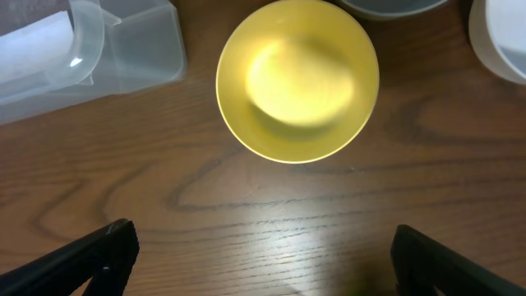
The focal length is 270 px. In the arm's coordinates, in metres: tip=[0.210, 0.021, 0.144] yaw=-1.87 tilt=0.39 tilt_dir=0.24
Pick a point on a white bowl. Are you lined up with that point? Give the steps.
White bowl: pixel (497, 16)
Spot straight below the gripper: (295, 168)
Offset right in the image ≈ 0.149 m
Offset up in the image ≈ 0.123 m
Image right, in the arm's axes = (cos(yaw), sin(yaw)) = (cos(-1.87), sin(-1.87)) = (-0.295, -0.956)
Image up, in the arm's axes = (-sin(yaw), cos(yaw)) = (0.956, -0.295)
Move = offset right × image right + offset up × image up = 0.149 × (-0.295, -0.956) + 0.123 × (0.956, -0.295) = (0.074, -0.179) m
New position = tip + move = (0.210, 0.021) + (0.074, -0.179) = (0.284, -0.158) m
Length of the move = √(0.074² + (-0.179)²) = 0.194 m
Lined up (within 0.02 m)? 0.194 ≥ 0.02, so no
